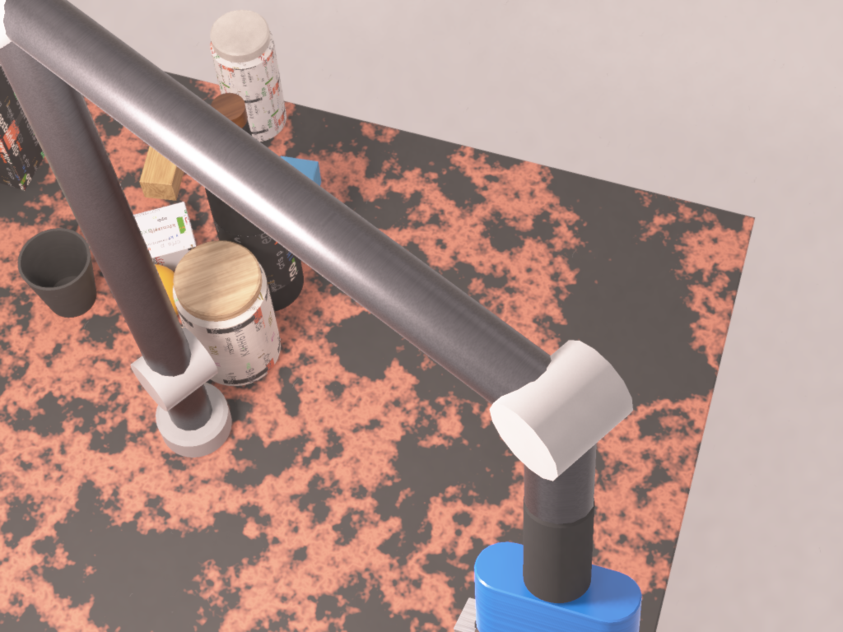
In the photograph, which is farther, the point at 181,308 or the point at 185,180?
the point at 185,180

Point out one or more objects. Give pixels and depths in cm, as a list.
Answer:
- block [160,177]: 148.8 cm
- jar [249,69]: 143.1 cm

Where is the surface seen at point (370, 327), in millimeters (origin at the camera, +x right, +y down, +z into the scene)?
(-53, 12, 1432)

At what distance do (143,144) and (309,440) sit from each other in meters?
0.413

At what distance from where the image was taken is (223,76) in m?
1.449

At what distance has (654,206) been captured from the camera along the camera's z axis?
58.91 inches

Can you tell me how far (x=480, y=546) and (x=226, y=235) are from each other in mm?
383

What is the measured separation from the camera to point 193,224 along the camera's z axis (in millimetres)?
1496

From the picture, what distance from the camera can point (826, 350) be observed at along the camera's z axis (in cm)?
226.6

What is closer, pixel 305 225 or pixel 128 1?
pixel 305 225

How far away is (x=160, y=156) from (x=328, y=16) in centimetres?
119.7

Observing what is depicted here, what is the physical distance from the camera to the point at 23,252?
1393 mm

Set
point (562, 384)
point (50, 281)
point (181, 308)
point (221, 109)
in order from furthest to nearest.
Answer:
point (50, 281) > point (181, 308) > point (221, 109) > point (562, 384)

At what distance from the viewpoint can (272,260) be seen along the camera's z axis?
1.358 m

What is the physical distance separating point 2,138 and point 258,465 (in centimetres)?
44.0

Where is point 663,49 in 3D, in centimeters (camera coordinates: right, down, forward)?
(44.9, -49.5, 257.2)

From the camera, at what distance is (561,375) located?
750mm

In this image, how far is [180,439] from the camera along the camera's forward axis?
52.62 inches
